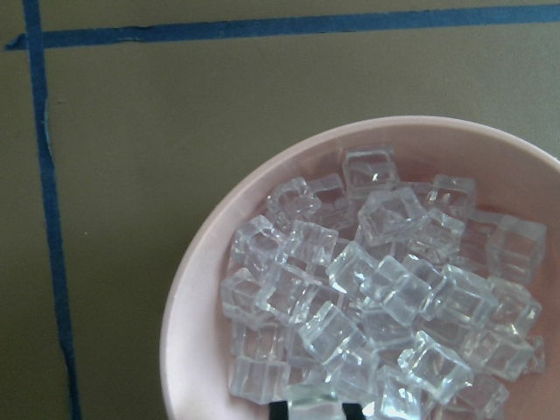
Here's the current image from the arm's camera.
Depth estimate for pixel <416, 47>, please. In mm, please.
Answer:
245 mm
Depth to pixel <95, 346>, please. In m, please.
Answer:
0.269 m
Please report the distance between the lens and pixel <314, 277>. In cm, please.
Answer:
20.4 cm
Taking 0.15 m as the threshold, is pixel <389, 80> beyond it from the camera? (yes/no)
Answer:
yes
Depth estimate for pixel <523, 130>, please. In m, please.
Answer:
0.250 m
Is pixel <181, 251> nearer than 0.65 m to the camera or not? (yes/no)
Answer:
yes
